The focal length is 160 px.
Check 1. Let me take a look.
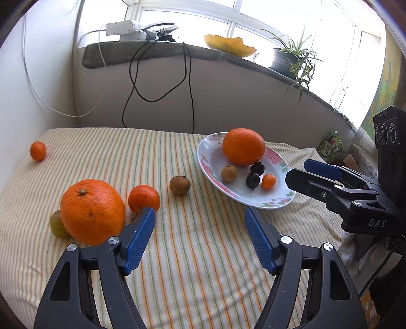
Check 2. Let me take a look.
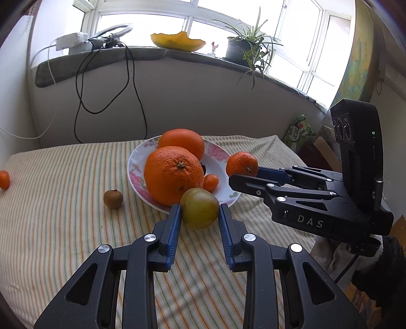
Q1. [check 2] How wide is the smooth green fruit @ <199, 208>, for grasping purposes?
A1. Approx. 2.8 cm

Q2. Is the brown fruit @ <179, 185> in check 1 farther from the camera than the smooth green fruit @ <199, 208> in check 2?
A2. Yes

